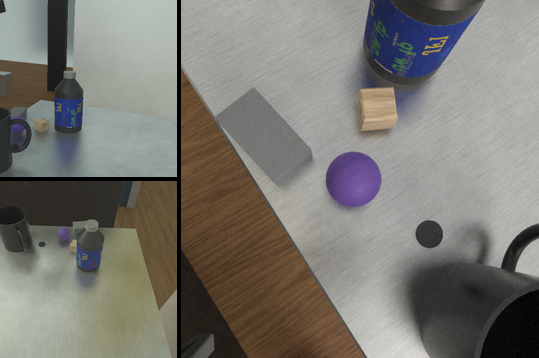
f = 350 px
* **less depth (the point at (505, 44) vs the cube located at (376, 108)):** the cube located at (376, 108)
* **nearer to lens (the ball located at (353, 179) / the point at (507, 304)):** the point at (507, 304)
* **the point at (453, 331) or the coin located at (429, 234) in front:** the point at (453, 331)
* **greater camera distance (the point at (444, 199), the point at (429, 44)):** the point at (444, 199)
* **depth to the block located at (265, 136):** 9.4 in
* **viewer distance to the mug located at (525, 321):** 10.3 in
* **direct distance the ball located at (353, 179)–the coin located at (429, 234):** 3.2 in
